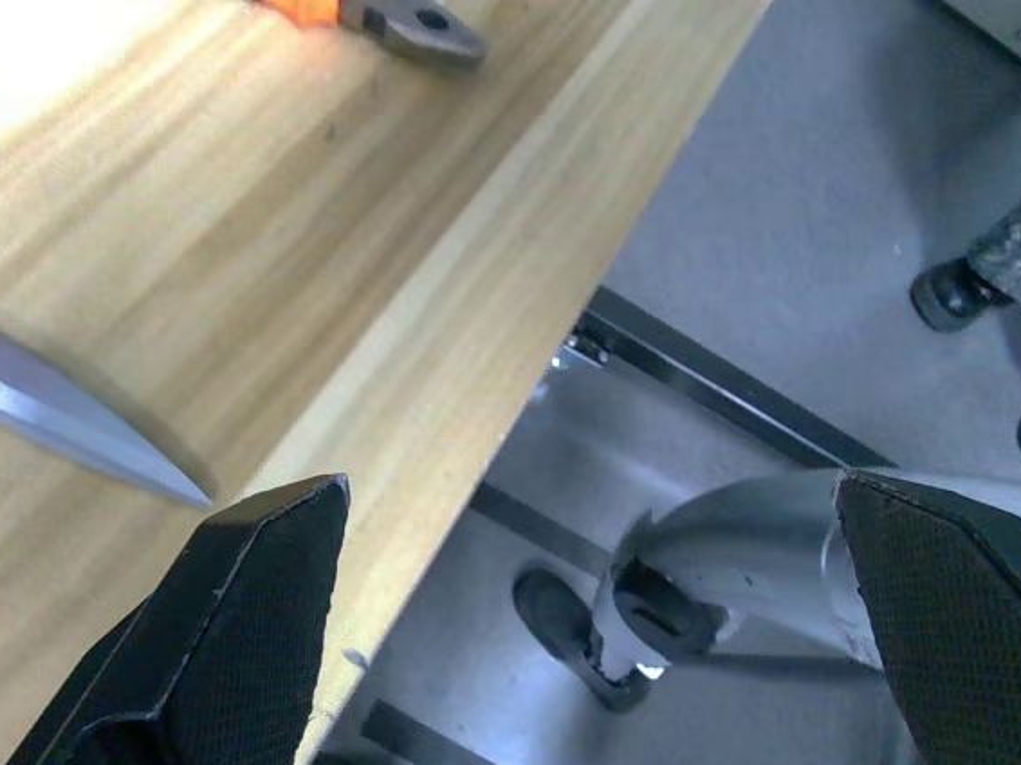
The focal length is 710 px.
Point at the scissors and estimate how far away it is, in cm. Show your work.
Location: (6, 379)
Endpoints: (52, 450), (87, 393)
Size in the image = √((87 - 52)² + (450 - 393)²) = 67 px
Real size ≈ 1.7 cm
Distance = focal length · real size / size in the image = 710 · 1.7 / 67 = 18.0 cm
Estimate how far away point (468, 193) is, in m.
0.25
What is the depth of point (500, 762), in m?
0.85
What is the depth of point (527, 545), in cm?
95.5
